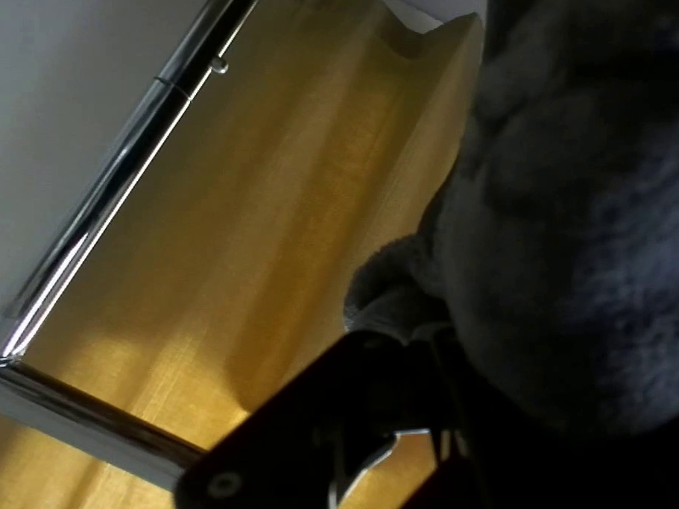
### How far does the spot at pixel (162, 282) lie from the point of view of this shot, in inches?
~45.8in

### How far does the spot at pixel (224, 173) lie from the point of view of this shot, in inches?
~48.1in

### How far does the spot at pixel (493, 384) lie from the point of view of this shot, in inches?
~3.8in

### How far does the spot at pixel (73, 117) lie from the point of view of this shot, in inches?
~48.2in

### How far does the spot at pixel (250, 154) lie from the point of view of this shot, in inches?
~48.6in

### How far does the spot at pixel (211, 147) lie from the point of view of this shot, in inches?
~48.5in

